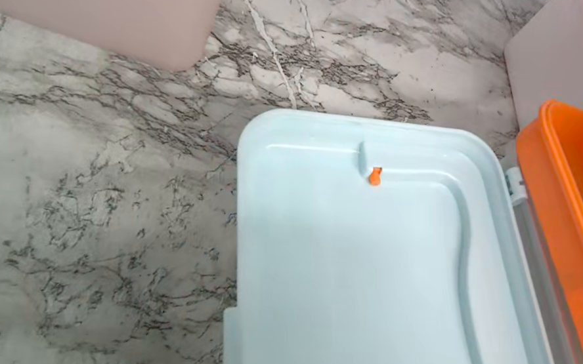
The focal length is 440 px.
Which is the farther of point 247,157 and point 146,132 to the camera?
point 146,132

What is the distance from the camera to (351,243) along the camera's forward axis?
0.751ft

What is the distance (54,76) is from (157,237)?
0.379 ft

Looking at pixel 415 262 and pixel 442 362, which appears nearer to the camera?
pixel 442 362

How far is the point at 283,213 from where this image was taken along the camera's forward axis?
0.225 metres

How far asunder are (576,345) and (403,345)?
0.298 ft

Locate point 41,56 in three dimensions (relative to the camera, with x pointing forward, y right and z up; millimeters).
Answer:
(312, -150, 74)

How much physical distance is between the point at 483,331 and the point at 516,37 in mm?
412

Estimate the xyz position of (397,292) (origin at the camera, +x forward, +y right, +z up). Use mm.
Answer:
(223, 56, -54)

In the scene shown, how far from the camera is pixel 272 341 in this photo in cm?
19.9

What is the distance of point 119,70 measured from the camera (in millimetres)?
327

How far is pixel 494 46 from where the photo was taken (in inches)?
20.36

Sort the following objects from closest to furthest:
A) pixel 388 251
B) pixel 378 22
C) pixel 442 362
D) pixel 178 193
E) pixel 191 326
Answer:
pixel 442 362
pixel 388 251
pixel 191 326
pixel 178 193
pixel 378 22

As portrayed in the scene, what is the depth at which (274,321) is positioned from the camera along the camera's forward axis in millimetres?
204

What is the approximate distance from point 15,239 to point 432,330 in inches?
8.74

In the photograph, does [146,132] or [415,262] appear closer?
[415,262]

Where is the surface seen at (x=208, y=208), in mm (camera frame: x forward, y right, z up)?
(308, -50, -16)

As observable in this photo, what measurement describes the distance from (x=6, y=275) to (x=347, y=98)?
258mm

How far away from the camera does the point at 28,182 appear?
28.0 centimetres

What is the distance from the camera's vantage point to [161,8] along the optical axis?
290mm

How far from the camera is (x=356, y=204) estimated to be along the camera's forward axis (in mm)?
239

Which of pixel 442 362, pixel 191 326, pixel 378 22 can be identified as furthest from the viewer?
pixel 378 22

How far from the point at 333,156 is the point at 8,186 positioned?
0.176 m
